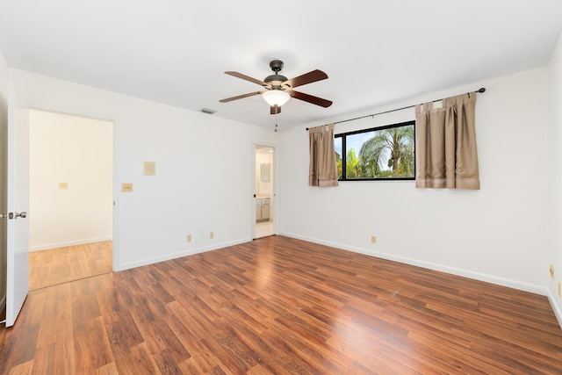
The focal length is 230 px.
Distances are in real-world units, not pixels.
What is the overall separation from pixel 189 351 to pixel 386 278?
245 cm

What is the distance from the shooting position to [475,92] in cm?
291

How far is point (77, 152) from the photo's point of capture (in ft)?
15.3

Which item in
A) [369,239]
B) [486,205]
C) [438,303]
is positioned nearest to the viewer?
[438,303]

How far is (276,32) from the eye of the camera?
1.96 metres

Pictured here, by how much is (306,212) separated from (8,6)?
4.58 metres

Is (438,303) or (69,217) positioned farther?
(69,217)

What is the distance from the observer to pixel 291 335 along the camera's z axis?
190 centimetres

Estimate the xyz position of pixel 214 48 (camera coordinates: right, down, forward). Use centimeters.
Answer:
(-64, -133, 220)

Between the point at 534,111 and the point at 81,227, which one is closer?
the point at 534,111

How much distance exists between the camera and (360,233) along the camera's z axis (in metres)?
4.11

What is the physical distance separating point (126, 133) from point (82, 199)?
2.55 m

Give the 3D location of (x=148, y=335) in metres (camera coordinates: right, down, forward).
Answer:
(-1.10, 1.22, 1.90)

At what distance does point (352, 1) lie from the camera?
1.62 m

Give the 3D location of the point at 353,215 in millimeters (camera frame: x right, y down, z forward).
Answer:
(1334, 517, 4215)

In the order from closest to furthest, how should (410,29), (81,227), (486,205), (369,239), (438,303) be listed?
1. (410,29)
2. (438,303)
3. (486,205)
4. (369,239)
5. (81,227)

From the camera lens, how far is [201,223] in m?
4.21

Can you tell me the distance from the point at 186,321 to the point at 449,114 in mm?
3937

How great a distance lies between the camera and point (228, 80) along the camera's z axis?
2.84 meters

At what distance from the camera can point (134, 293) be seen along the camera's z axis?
103 inches

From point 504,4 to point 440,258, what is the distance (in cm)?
290

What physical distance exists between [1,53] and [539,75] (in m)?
5.66

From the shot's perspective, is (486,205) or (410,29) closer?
(410,29)
